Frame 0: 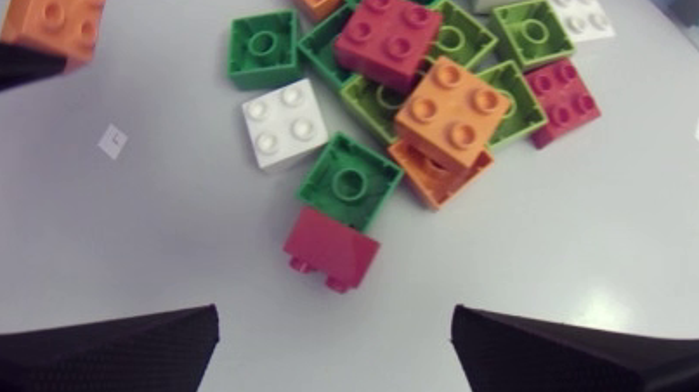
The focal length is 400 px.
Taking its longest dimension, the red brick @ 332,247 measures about 3.1 centimeters.
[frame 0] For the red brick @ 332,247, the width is 2.0 centimeters.
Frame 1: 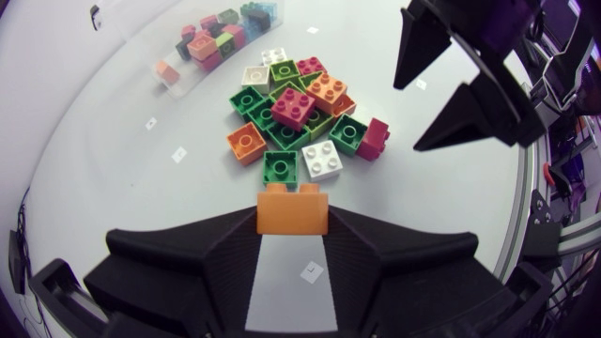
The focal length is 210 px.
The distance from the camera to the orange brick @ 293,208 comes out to 9.3 centimeters.
